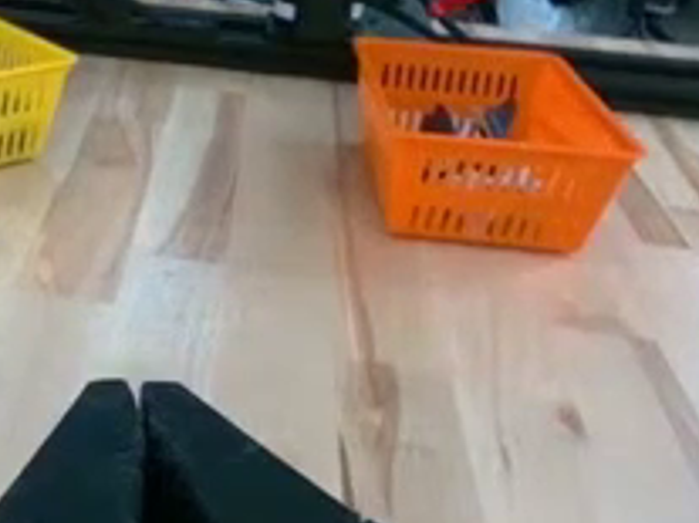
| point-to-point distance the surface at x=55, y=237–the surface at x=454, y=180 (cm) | 18.2 |
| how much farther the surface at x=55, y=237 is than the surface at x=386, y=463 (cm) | 10.2 |
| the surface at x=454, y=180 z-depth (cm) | 52.6 |
